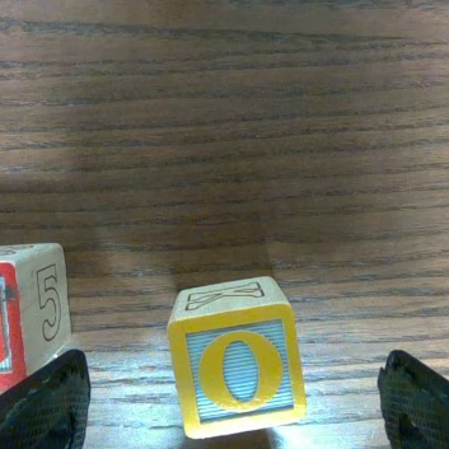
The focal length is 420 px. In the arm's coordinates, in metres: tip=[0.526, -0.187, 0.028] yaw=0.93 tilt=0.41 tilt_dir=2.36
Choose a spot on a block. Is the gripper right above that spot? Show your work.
Block: pixel (230, 328)
Going straight down, the gripper lands at: (228, 375)
Offset right in the picture ≈ 0.000 m
Offset up in the picture ≈ 0.011 m
Picture right, in the arm's axes = (cos(yaw), sin(yaw)) = (cos(0.93), sin(0.93)) = (0.598, 0.802)
Picture up, in the arm's axes = (-sin(yaw), cos(yaw)) = (-0.802, 0.598)
Move = offset right × picture right + offset up × picture up = 0.000 × (0.598, 0.802) + 0.011 × (-0.802, 0.598) = (-0.009, 0.007) m
Goal = tip + move = (0.526, -0.187) + (-0.009, 0.007) = (0.517, -0.180) m
Distance to move = √((-0.009)² + 0.007²) = 0.011 m
Lined up (within 0.02 m)? 0.011 < 0.02, so yes
